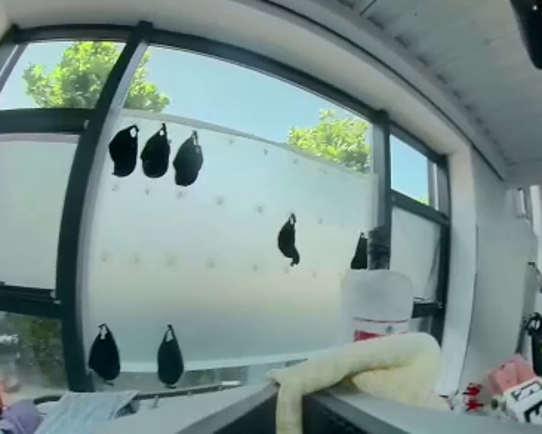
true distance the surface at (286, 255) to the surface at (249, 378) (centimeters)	71.2
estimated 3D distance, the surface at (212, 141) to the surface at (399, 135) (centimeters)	150.7
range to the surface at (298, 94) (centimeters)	143.5
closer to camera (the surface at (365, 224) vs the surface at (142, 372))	surface at (142, 372)
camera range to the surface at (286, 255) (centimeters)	118.3
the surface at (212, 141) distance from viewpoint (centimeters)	116.1
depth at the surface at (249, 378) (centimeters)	98.8
